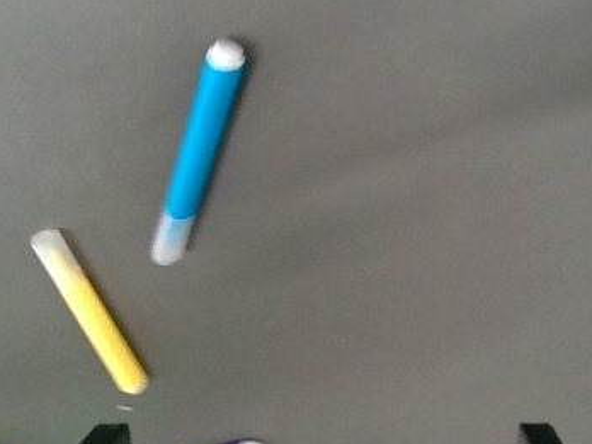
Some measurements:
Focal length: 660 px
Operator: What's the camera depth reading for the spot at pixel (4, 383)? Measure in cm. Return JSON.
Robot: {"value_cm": 46.4}
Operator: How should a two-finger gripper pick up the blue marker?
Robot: Close the fingers across its narrow width near the middle of the barrel, then lift it straight up.
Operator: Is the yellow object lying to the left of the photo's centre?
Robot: Yes, the yellow object is lying on the left side of the photo.
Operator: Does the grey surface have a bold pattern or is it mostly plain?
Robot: The grey surface is mostly plain, with only faint soft shading across it.
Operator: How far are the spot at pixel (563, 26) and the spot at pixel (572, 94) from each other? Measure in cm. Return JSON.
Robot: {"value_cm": 3.1}
